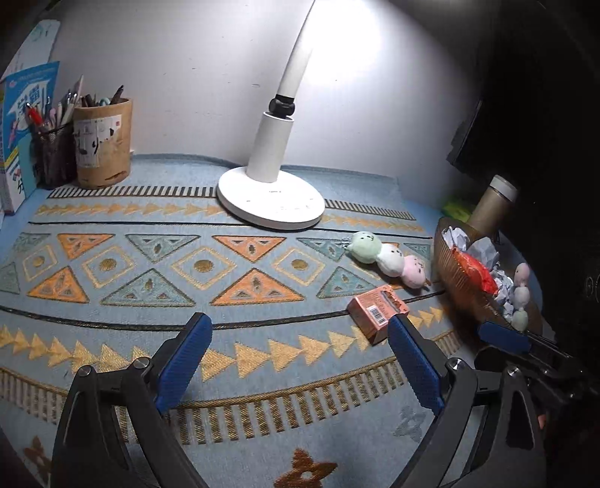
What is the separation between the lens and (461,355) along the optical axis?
0.210 metres

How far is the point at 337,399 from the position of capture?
147mm

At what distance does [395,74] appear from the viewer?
0.324m

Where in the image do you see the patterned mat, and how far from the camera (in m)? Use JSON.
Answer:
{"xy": [150, 263], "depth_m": 0.185}

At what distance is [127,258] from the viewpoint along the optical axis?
17.8cm

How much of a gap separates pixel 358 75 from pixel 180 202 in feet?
1.204

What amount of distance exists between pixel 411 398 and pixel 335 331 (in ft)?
0.327

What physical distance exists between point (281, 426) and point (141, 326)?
12.5cm

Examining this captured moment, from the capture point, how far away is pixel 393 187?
49.9 cm

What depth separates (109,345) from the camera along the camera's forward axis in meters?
0.116

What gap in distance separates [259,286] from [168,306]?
85 mm

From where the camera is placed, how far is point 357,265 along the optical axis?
278 millimetres

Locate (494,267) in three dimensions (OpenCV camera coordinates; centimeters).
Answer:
(34.1, 2.9, 28.8)

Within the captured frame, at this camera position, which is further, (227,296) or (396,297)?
(396,297)

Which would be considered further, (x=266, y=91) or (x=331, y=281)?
(x=266, y=91)

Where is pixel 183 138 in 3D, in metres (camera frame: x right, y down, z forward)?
(-0.187, -0.184, 0.315)

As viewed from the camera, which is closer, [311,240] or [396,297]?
[396,297]

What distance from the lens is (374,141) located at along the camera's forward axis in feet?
1.389
